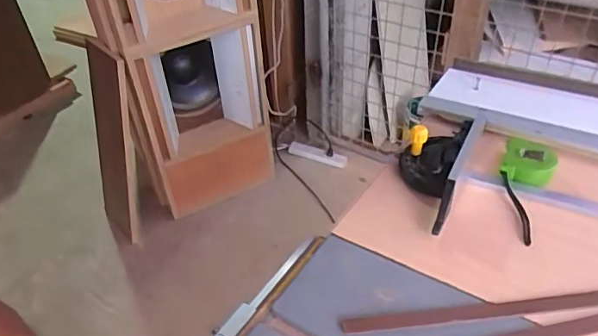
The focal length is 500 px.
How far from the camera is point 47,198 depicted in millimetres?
1893

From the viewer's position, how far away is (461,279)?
25.59 inches

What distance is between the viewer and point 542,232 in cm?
69.5

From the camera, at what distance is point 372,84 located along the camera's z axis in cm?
176.5

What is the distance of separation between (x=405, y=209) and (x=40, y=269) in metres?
1.45

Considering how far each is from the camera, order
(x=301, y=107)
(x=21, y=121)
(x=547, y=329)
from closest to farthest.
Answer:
(x=547, y=329), (x=301, y=107), (x=21, y=121)

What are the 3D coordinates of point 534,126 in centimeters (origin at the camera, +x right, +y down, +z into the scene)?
(37.6, -6.6, 83.7)

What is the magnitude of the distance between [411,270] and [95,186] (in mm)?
1479

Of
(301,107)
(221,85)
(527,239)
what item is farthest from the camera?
(301,107)

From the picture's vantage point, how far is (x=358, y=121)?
190.6 centimetres

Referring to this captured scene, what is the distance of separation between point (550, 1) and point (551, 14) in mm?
45

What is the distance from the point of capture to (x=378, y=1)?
1519 millimetres

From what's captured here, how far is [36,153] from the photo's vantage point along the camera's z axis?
217.4 cm

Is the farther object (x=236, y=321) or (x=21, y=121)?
(x=21, y=121)

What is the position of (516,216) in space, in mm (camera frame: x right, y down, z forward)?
(303, 69, 720)

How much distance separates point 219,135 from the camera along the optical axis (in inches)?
70.99

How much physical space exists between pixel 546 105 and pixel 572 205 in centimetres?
23.5

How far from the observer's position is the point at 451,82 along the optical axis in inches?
37.99

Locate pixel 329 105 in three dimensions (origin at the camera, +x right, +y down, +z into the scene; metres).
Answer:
(0.112, -0.235, 1.930)

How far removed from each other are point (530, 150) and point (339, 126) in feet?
3.95

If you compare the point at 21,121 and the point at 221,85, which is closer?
the point at 221,85

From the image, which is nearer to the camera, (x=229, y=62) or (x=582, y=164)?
(x=582, y=164)

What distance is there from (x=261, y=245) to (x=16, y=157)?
48.28 inches
